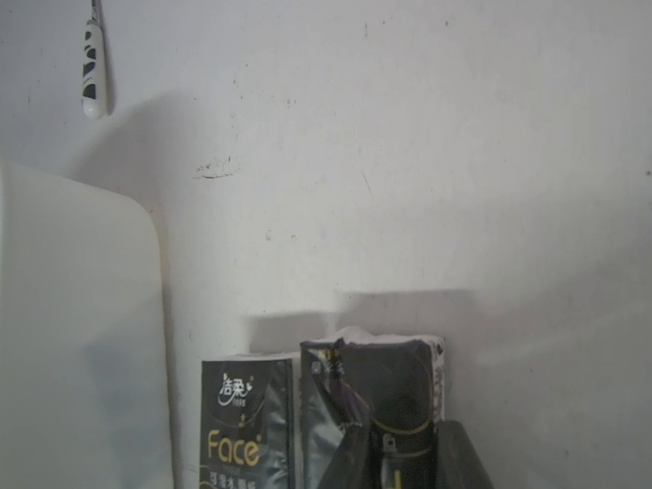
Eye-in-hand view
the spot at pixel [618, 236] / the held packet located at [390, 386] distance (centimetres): 6.9
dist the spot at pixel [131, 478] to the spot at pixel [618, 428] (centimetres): 17.2
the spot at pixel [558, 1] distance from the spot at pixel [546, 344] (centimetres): 9.4
